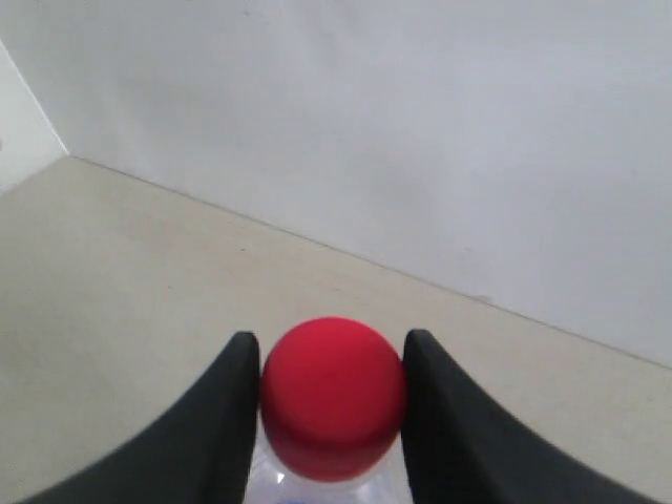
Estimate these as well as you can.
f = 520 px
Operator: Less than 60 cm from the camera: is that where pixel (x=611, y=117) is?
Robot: Yes
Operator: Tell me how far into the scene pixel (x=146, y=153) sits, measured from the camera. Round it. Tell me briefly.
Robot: In camera coordinates, pixel (x=146, y=153) has a depth of 75 cm.
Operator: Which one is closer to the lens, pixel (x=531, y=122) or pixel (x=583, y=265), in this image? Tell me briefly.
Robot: In the comparison between pixel (x=531, y=122) and pixel (x=583, y=265), the closer to the camera is pixel (x=531, y=122).
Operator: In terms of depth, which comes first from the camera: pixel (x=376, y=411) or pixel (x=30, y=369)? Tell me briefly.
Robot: In the comparison between pixel (x=376, y=411) and pixel (x=30, y=369), the closer to the camera is pixel (x=376, y=411).
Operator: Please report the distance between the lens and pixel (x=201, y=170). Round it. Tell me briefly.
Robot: In camera coordinates, pixel (x=201, y=170) has a depth of 69 cm.
